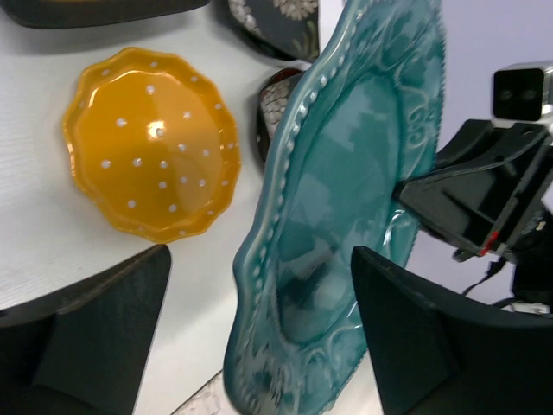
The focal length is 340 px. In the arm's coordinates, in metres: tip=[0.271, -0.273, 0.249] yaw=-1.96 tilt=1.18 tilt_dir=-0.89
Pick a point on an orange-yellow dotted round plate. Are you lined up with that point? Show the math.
Orange-yellow dotted round plate: pixel (150, 127)
Where the gripper would land if lowered vertically: (73, 241)
Offset right in the image ≈ 0.063 m
Offset up in the image ≈ 0.115 m
Image right, in the arm's axes = (cos(yaw), sin(yaw)) = (cos(-1.96), sin(-1.96)) = (-0.379, -0.925)
Image up, in the arm's axes = (-sin(yaw), cos(yaw)) = (0.925, -0.379)
Move = offset right × image right + offset up × image up = 0.063 × (-0.379, -0.925) + 0.115 × (0.925, -0.379) = (0.082, -0.102) m
New position = tip + move = (0.271, -0.273) + (0.082, -0.102) = (0.353, -0.375) m
Length of the move = √(0.082² + (-0.102)²) = 0.131 m
Lined up (within 0.02 m)? 0.131 ≥ 0.02, so no
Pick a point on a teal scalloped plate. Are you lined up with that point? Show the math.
Teal scalloped plate: pixel (358, 130)
Where the gripper would land if lowered vertically: (73, 241)
Offset right in the image ≈ 0.046 m
Offset up in the image ≈ 0.061 m
Image right, in the arm's axes = (cos(yaw), sin(yaw)) = (cos(-1.96), sin(-1.96)) = (-0.379, -0.925)
Image up, in the arm's axes = (-sin(yaw), cos(yaw)) = (0.925, -0.379)
Move = offset right × image right + offset up × image up = 0.046 × (-0.379, -0.925) + 0.061 × (0.925, -0.379) = (0.039, -0.066) m
New position = tip + move = (0.271, -0.273) + (0.039, -0.066) = (0.310, -0.339) m
Length of the move = √(0.039² + (-0.066)²) = 0.077 m
Lined up (within 0.02 m)? 0.077 ≥ 0.02, so no
